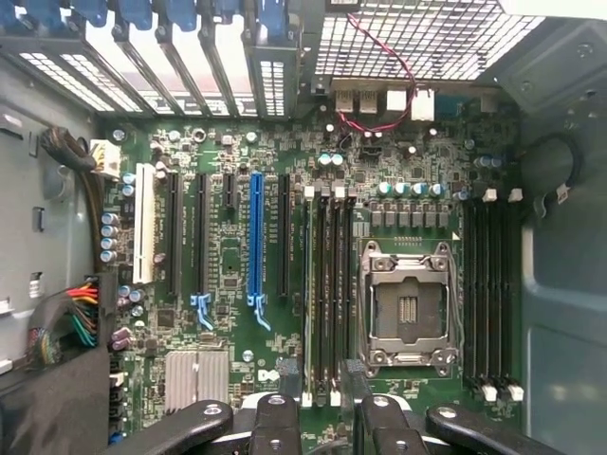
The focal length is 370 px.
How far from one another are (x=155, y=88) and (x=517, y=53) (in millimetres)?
220

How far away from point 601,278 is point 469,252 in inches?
3.30

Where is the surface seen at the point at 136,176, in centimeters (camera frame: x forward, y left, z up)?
(27.4, 12.3, 4.1)

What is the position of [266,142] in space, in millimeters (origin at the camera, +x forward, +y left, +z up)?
(288, 28, 69)

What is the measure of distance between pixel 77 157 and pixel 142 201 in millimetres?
53

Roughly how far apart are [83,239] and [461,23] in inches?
10.89

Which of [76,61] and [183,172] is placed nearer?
[76,61]

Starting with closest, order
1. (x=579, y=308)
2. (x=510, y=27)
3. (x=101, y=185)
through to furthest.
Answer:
(x=510, y=27) < (x=579, y=308) < (x=101, y=185)

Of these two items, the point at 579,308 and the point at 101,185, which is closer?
the point at 579,308

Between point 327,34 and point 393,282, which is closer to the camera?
point 327,34

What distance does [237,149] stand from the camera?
28.7cm

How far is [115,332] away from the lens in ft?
0.878

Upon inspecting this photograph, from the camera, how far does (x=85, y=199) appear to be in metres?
0.271

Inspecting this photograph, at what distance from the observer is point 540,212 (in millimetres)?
276

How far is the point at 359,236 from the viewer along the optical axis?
0.288 meters

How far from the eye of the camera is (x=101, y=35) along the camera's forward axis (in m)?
0.179

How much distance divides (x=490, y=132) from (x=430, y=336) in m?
0.169

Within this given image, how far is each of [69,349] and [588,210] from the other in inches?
13.64

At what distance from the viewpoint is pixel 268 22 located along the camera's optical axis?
0.557 ft

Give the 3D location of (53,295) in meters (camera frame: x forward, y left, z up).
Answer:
(0.224, 0.151, -0.038)

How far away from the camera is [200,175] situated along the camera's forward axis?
27.6cm

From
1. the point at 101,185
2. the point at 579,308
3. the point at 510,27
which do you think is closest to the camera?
the point at 510,27

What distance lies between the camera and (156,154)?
0.928ft
